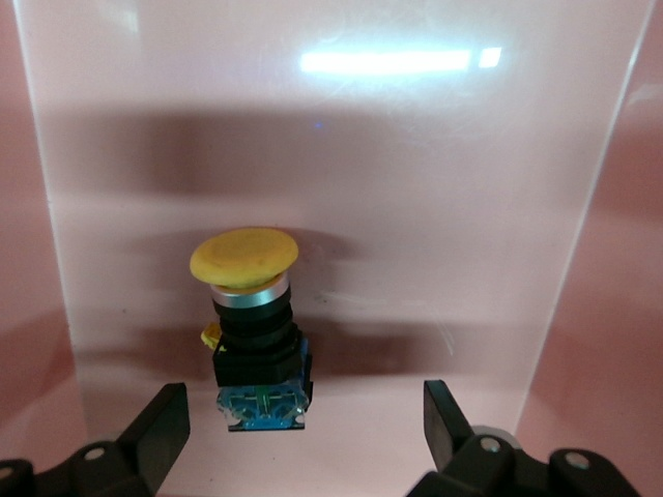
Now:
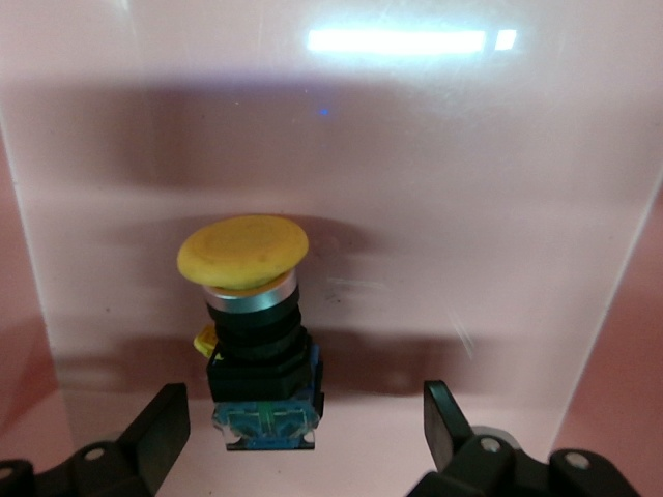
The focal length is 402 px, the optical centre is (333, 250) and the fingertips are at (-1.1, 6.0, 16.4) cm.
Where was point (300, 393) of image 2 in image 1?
[292, 378]
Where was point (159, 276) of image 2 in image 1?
[170, 280]
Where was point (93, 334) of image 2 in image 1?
[111, 330]
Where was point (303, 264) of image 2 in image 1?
[293, 268]
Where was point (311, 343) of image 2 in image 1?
[301, 336]
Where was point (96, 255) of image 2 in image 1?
[116, 261]
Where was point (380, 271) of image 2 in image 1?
[361, 274]
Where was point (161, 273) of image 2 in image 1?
[172, 277]
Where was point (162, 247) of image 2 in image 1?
[173, 256]
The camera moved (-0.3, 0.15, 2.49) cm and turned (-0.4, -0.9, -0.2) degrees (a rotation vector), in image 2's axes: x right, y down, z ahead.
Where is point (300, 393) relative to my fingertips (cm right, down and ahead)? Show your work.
Match in image 1: (292, 378)
Lens distortion: small
Corrected for the turn = (292, 378) rotated by (0.4, 0.9, 0.2) degrees = (298, 375)
Parallax in y = 375 - 393 = -18 px
Pixels from centre = 375 - 250 = 125 px
Depth = (focal length · move down - pixels from centre · move ahead) / parallax = (402 · 0.15 - 125 · 2.49) / (-18) = (60.3 - 311.25) / (-18) = -250.95 / (-18) = 13.9 cm
Right of the camera = (x - centre x) · depth / focal length = (300 - 333) · 13.9 / 402 = -1.1 cm
Down from the camera = (y - centre y) · depth / focal length = (393 - 250) · 13.9 / 402 = 4.9 cm
Offset = (right, down, depth) - fingertips = (-1.1, 4.9, 13.9) - (-1.1, 6.0, 16.4) = (0.0, -1.1, -2.5) cm
Is that point where the fingertips would close? maybe
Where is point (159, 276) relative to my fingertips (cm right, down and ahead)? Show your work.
Match in image 1: (170, 280)
Lens distortion: small
Corrected for the turn = (170, 280) rotated by (0.4, 0.9, 0.2) degrees = (177, 276)
Parallax in x = 177 - 159 = 18 px
Pixels from centre = 177 - 333 = -156 px
Depth = (focal length · move right - pixels from centre · move ahead) / parallax = (402 · (-0.3) - (-156) · 2.49) / 18 = (-120.6 - (-388.44)) / 18 = 267.84 / 18 = 14.9 cm
Right of the camera = (x - centre x) · depth / focal length = (159 - 333) · 14.9 / 402 = -6.4 cm
Down from the camera = (y - centre y) · depth / focal length = (276 - 250) · 14.9 / 402 = 1.0 cm
Offset = (right, down, depth) - fingertips = (-6.4, 1.0, 14.9) - (-1.1, 6.0, 16.4) = (-5.3, -5.0, -1.5) cm
Is that point where the fingertips would close? no
